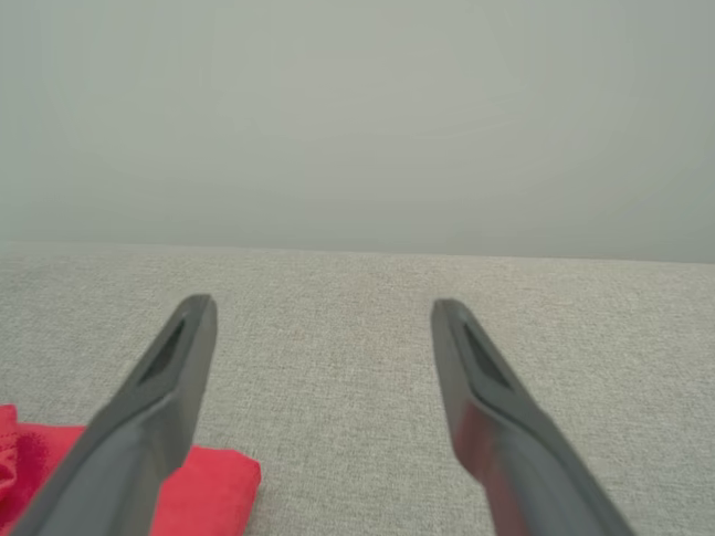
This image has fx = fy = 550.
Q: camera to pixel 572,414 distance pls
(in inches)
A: about 12.0 in
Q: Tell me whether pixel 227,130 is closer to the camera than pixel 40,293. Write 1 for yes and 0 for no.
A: 0
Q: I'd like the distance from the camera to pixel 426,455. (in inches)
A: about 10.9 in
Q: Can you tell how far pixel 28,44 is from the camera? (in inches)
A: about 26.1 in
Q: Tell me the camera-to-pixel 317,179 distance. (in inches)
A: about 27.2 in
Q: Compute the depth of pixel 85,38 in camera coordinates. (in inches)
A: about 25.5 in
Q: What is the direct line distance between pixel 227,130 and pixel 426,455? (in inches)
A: about 20.6 in
